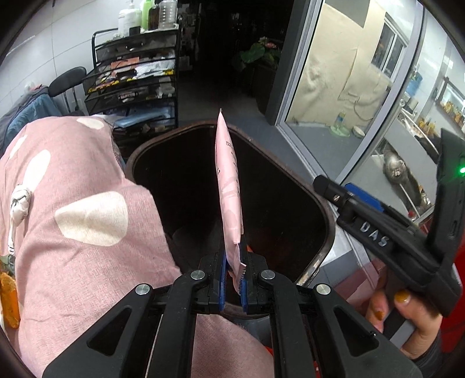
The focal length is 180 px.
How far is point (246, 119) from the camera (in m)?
1.604
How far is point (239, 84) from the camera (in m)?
2.279
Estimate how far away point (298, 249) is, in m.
0.288
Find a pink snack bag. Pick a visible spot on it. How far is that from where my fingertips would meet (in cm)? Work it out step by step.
Where the fingertips would meet: pixel (233, 241), depth ≈ 13.1 cm
Pink snack bag: pixel (225, 156), depth ≈ 11.3 cm
Ahead = object depth - fingertip depth = 11.3 - 13.1 = -1.8 cm
Right of the fingertips ≈ -0.5 cm
Down from the fingertips ≈ -5.9 cm
Distance = sqrt(ahead^2 + right^2 + down^2) = sqrt((-1.8)^2 + (-0.5)^2 + (-5.9)^2) = 6.2 cm
